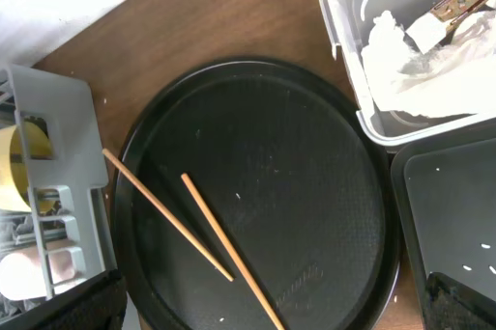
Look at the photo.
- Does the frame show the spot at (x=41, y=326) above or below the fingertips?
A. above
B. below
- B
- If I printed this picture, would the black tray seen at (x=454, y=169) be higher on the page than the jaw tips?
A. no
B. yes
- B
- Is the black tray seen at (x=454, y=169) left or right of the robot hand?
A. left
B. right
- B
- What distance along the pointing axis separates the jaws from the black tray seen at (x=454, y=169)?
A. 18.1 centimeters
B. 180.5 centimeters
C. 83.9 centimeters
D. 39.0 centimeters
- A
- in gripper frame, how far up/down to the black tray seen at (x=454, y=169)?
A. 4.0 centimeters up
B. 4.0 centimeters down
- B
